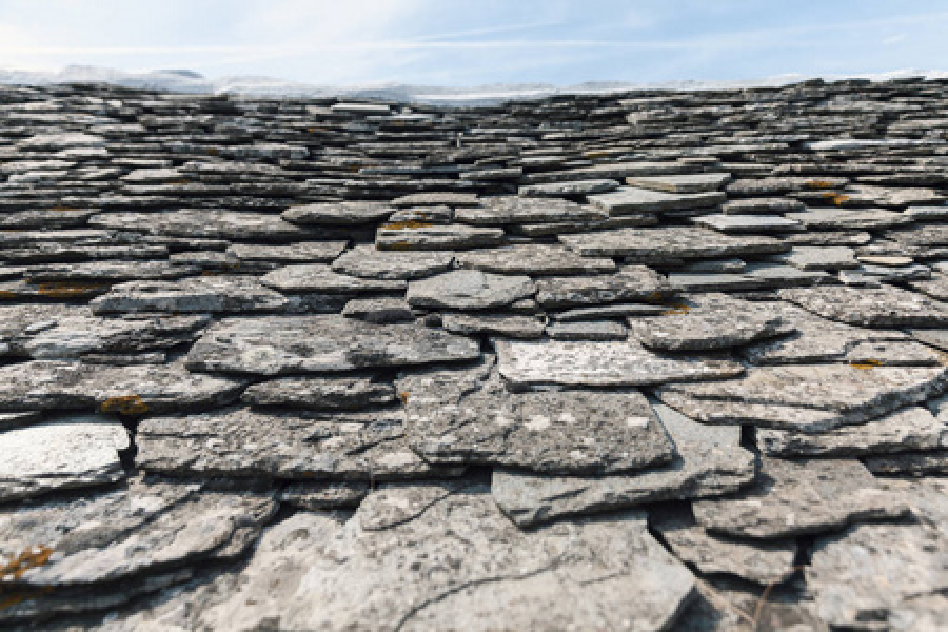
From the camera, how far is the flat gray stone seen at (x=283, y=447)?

That's 0.792 meters.

